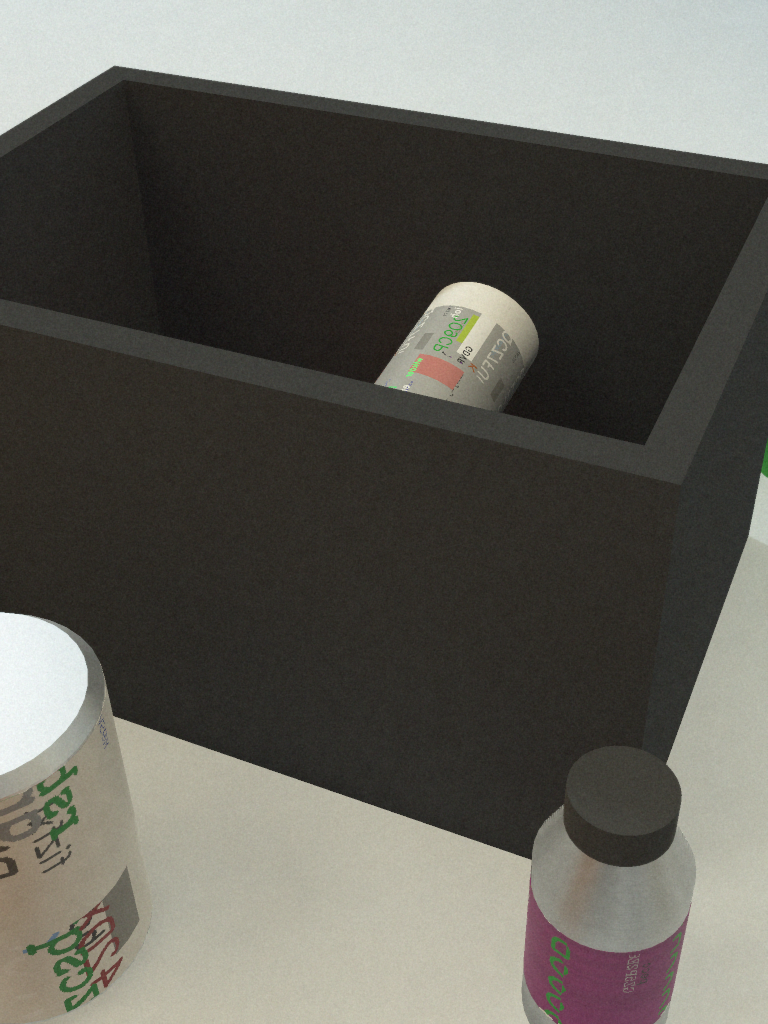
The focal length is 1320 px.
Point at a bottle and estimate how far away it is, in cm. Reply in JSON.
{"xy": [608, 895], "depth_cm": 34.7}
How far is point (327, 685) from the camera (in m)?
0.440
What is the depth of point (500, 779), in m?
0.431
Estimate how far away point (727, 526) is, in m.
0.477
